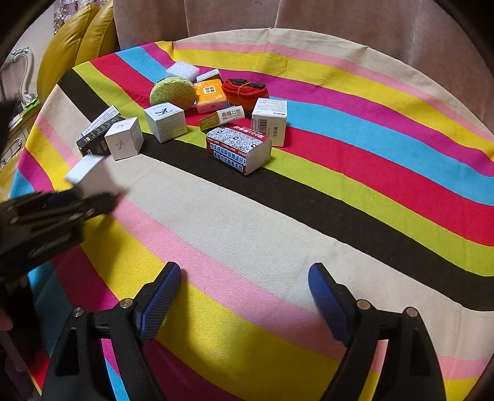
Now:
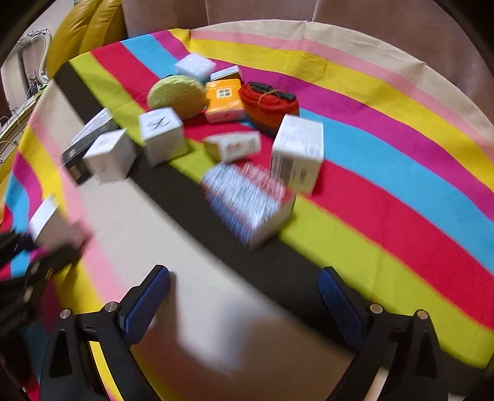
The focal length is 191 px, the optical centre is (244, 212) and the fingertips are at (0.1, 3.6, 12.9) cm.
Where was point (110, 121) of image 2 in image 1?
[118, 115]
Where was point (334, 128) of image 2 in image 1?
[296, 106]
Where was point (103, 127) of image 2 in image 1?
[114, 118]
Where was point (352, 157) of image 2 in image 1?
[311, 123]
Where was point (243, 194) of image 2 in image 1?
[236, 138]
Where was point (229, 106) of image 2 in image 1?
[214, 99]
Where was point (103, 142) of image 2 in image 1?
[120, 126]
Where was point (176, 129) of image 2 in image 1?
[179, 113]
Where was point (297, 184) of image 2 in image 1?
[272, 135]
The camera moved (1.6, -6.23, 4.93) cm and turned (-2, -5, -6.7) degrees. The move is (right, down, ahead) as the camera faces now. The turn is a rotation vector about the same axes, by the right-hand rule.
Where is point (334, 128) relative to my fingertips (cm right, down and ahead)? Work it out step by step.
In image 1: (296, 106)
Lens distortion: too large to triangulate
Depth: about 19.1 cm
Right of the camera: about 10.6 cm
Down from the camera: about -10.0 cm
From the fingertips = (right, down, depth) - fingertips = (10.6, -10.0, 19.1) - (0.1, 3.6, 12.9) = (10.5, -13.6, 6.2) cm
Between the fingers? no
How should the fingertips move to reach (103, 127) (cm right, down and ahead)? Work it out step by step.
In image 1: (114, 118)
Lens distortion: too large to triangulate
Depth: about 17.2 cm
Right of the camera: about -17.6 cm
Down from the camera: about -10.7 cm
From the fingertips = (right, down, depth) - fingertips = (-17.6, -10.7, 17.2) - (0.1, 3.6, 12.9) = (-17.7, -14.3, 4.3) cm
Between the fingers? no
